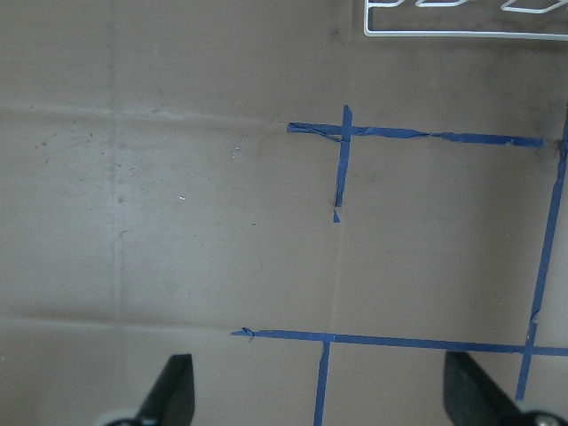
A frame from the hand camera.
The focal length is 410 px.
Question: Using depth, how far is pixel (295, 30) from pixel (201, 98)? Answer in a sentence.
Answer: Pixel (295, 30) and pixel (201, 98) are 121 mm apart.

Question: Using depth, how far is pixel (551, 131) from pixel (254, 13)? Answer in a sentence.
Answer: Pixel (551, 131) and pixel (254, 13) are 343 mm apart.

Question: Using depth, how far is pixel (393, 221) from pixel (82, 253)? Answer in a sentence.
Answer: Pixel (393, 221) and pixel (82, 253) are 357 mm apart.

